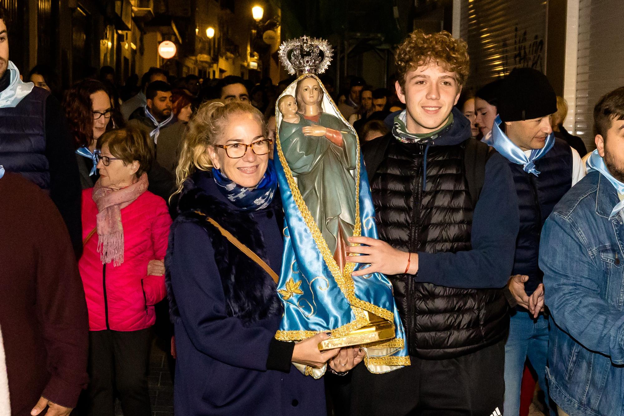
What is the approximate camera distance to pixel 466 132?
306cm

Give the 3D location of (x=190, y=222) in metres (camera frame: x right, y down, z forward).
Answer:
(-0.49, 0.06, 2.72)

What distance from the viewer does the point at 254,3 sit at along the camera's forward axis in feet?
106

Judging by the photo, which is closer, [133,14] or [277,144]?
[277,144]

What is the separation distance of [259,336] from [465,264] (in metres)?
0.92

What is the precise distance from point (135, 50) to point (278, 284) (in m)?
26.8

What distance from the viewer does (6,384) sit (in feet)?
7.52

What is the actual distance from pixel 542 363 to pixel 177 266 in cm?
257

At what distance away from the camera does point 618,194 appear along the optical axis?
2.87 metres

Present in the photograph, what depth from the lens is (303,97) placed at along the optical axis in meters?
2.91

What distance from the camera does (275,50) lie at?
127 ft

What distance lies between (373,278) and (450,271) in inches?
13.3

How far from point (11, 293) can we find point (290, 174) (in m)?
1.18

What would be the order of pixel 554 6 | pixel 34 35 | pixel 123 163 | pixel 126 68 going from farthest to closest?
1. pixel 126 68
2. pixel 34 35
3. pixel 554 6
4. pixel 123 163

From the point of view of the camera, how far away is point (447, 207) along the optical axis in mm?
2975

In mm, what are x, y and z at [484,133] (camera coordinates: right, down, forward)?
(1434, -619, 5664)

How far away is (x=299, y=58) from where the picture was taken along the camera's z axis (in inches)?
118

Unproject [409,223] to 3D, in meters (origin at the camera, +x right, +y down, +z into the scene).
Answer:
(0.43, 0.07, 3.01)

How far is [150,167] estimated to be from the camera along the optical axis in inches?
188

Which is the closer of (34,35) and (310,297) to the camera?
(310,297)

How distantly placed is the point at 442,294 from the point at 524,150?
1583 mm

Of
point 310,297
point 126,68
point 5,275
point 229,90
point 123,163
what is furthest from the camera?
point 126,68

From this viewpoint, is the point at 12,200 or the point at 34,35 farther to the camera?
the point at 34,35
